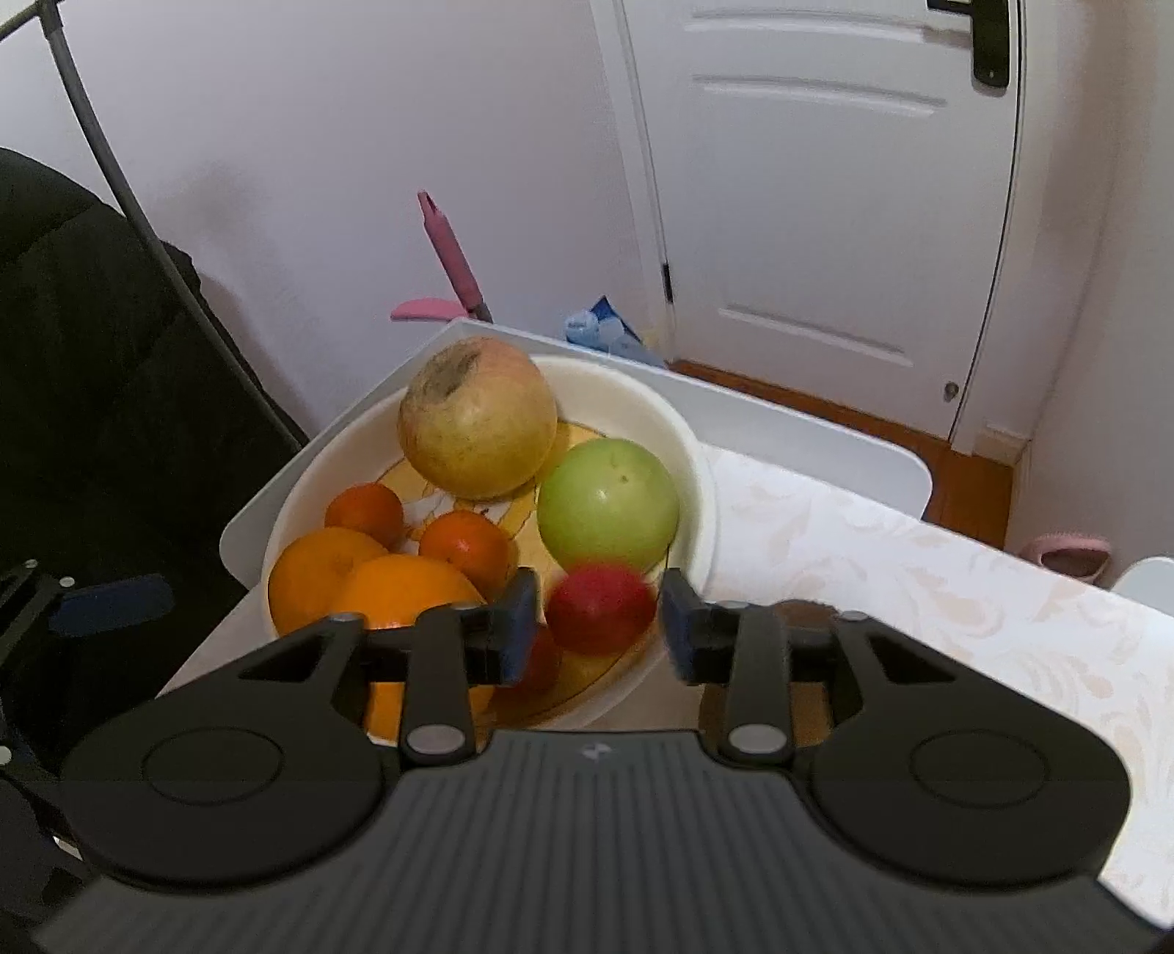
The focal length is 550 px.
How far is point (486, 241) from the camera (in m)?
0.915
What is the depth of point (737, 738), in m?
0.058
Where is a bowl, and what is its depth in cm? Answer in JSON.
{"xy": [596, 398], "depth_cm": 26.9}
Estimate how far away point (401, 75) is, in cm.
64.1
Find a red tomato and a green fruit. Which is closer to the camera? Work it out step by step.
Red tomato: pixel (605, 604), depth: about 15.3 cm
Green fruit: pixel (609, 505), depth: about 19.0 cm
Depths: 15.3 < 19.0
Closer to the camera: red tomato
